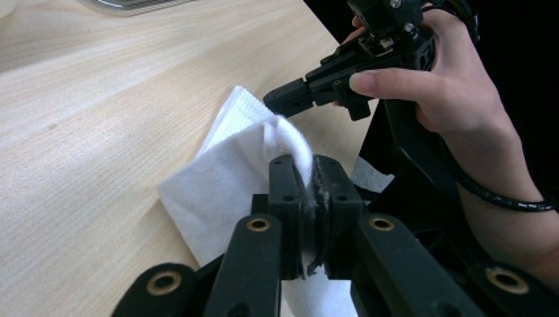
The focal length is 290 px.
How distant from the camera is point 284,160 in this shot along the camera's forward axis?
11.0cm

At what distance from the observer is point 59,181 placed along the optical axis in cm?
14.5

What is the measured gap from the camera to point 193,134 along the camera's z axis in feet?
0.69

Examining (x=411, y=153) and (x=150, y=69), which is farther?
(x=411, y=153)

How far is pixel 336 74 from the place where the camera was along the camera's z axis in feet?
0.74

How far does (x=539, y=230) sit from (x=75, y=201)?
37.3 cm

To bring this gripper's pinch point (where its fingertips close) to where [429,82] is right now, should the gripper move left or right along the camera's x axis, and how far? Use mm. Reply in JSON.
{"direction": "right", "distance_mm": 93}

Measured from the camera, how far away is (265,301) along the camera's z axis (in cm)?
4.8

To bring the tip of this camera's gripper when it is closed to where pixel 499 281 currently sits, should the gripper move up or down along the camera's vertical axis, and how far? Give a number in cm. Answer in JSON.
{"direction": "down", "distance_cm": 1.7}

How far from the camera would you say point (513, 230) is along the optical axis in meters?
0.28

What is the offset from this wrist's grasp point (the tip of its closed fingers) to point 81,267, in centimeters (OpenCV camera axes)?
(-10.4, 4.4, 2.1)

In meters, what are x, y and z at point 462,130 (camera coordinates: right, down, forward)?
(0.139, -0.022, 0.216)

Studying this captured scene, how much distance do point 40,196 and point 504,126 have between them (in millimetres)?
302

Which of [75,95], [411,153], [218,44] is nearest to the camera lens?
[75,95]

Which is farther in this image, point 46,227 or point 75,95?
point 75,95

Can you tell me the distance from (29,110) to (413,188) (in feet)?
1.34

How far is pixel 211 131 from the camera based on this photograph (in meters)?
0.22

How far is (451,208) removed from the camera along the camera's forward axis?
1.172 ft

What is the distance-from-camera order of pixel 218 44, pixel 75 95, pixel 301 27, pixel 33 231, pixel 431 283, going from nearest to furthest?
pixel 431 283 → pixel 33 231 → pixel 75 95 → pixel 218 44 → pixel 301 27

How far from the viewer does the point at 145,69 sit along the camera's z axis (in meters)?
0.21

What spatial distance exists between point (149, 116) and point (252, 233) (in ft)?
0.52

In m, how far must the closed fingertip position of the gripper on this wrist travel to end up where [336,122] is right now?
0.25

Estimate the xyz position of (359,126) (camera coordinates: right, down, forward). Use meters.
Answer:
(0.107, -0.044, 0.384)

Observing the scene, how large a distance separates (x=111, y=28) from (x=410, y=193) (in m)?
0.39

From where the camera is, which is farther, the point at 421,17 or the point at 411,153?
the point at 411,153

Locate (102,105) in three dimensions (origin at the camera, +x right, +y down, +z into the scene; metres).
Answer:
(-0.110, -0.033, 0.176)

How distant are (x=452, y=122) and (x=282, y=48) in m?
0.22
